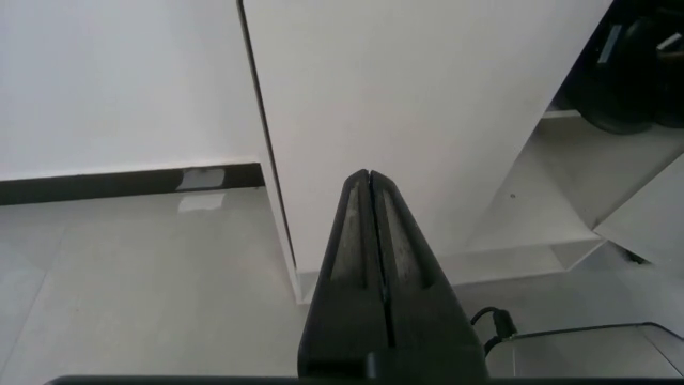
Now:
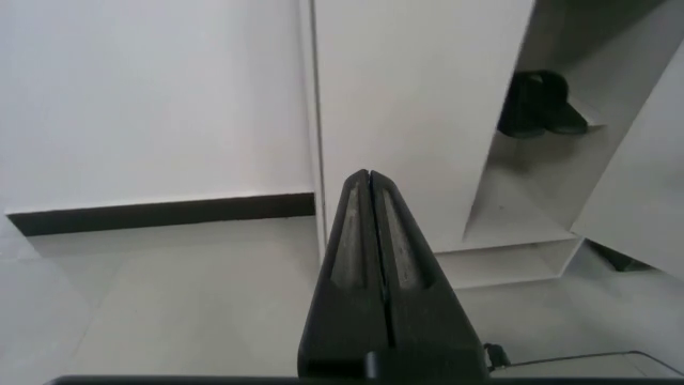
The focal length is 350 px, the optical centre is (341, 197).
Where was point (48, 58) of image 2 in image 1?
out of view
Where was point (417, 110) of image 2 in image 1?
[427, 104]
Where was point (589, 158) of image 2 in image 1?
[639, 151]
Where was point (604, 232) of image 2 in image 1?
[637, 238]
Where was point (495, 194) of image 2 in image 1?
[510, 177]
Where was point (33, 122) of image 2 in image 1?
out of view
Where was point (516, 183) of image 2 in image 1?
[537, 163]
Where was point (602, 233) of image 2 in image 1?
[634, 239]
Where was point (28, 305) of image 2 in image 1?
out of view
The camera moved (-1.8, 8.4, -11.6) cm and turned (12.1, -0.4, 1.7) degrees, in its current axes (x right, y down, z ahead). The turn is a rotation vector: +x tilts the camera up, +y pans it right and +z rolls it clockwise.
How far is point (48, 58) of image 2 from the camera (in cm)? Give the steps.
In image 1: out of view, so can't triangulate
Depth by eye ≈ 54.5 cm
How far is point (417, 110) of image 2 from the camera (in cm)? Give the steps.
In image 1: (427, 104)
Lens distortion: small
Corrected for the turn = (427, 104) rotated by (-12.1, 0.4, -1.7) degrees = (425, 177)
Parallax in y = 177 − 110 = 67 px
Pixels from centre = 177 − 197 = -20 px
Depth = (focal length × move down − pixels from centre × move ahead) ÷ parallax = (350 × 8.4 − (-20) × (-11.6)) ÷ 67 = (2940 − 232) ÷ 67 = 2708 ÷ 67 = 40.4 cm
